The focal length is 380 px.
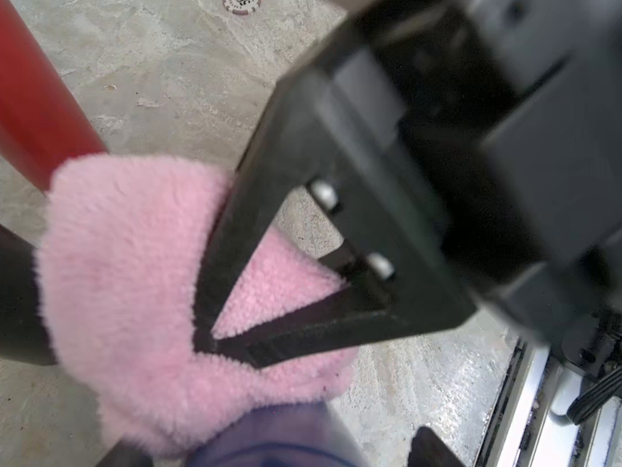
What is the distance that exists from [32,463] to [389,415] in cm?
23.5

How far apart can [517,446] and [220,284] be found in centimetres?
26.0

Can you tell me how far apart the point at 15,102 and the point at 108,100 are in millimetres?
137

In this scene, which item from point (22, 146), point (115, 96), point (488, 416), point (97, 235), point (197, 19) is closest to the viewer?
point (97, 235)

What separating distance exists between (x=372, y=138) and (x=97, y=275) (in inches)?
2.56

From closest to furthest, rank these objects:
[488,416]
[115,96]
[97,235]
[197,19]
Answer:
[97,235] < [488,416] < [115,96] < [197,19]

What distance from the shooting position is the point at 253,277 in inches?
3.71

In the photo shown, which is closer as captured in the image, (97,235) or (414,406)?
(97,235)

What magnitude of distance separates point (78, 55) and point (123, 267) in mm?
374

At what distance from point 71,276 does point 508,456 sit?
0.28 m

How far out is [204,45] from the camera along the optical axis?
0.37 m

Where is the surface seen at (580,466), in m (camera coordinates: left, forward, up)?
(-0.169, 0.260, -0.137)

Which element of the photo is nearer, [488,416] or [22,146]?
[22,146]

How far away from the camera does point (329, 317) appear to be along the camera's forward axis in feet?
0.31

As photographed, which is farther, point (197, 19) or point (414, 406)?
point (197, 19)

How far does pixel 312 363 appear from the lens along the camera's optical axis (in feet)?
0.35

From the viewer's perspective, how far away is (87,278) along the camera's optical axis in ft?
0.27

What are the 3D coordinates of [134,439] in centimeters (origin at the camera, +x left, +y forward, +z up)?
(4.2, 8.8, -4.5)

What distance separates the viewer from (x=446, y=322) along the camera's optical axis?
0.09 m

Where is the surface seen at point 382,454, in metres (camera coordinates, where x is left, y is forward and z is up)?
(-0.045, 0.255, -0.133)

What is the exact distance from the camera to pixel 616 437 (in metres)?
0.27

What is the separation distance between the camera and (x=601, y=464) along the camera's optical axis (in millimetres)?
261

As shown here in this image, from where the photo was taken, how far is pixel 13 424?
242 millimetres
